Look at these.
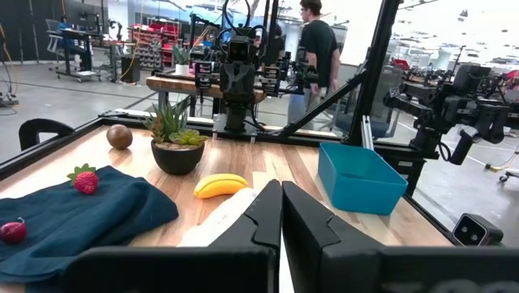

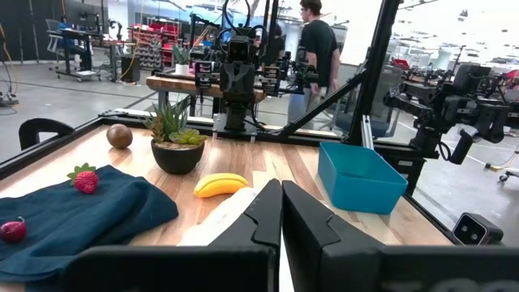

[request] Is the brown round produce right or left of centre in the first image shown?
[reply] left
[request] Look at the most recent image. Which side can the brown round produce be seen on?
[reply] left
